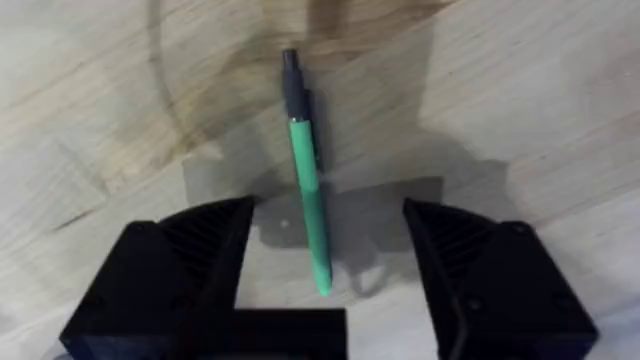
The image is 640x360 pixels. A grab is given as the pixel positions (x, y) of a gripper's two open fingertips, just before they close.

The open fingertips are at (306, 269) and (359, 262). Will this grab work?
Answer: No

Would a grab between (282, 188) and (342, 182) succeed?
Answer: Yes

